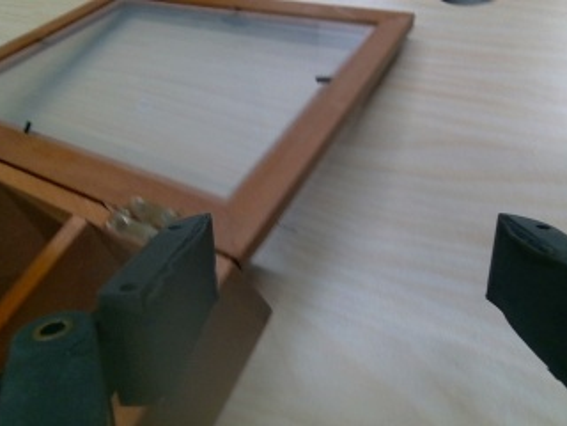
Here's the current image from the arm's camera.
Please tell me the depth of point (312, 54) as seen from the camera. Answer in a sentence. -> Point (312, 54) sits 26 cm from the camera.
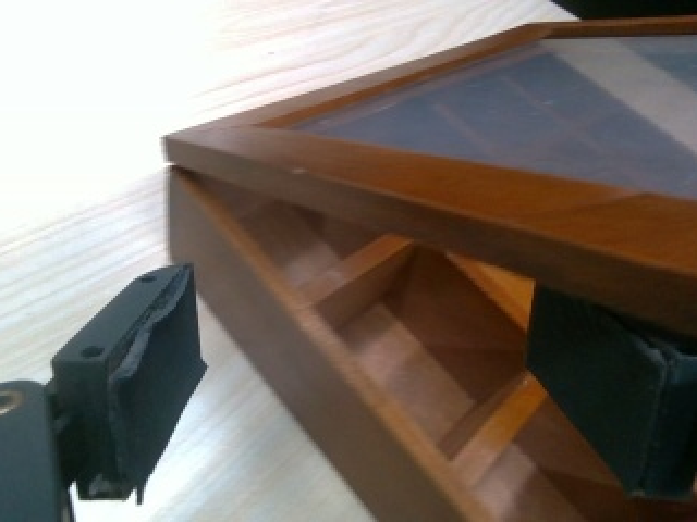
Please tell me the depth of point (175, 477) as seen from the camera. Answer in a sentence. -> Point (175, 477) sits 15 cm from the camera.
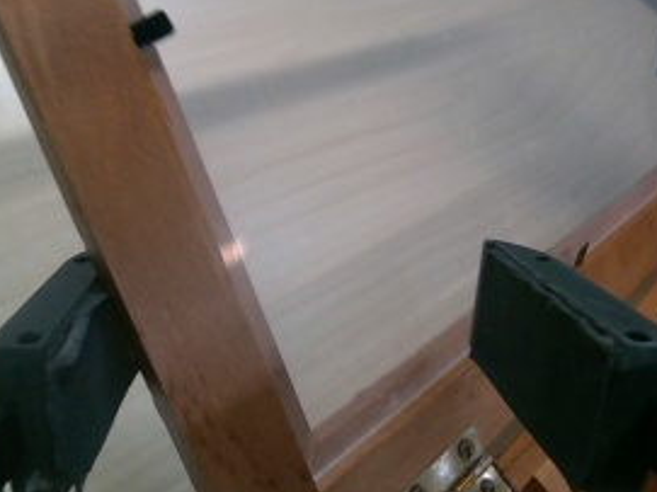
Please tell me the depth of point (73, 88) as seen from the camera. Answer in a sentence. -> Point (73, 88) sits 7 cm from the camera.
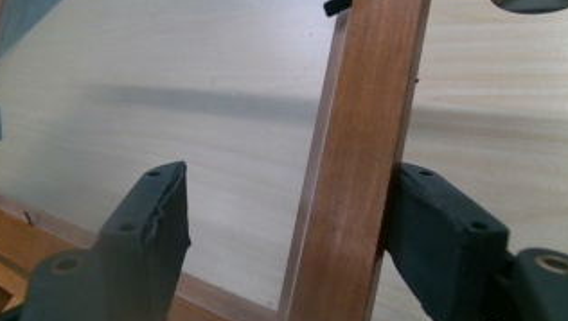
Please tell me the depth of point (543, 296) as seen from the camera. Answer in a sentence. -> Point (543, 296) sits 6 cm from the camera.
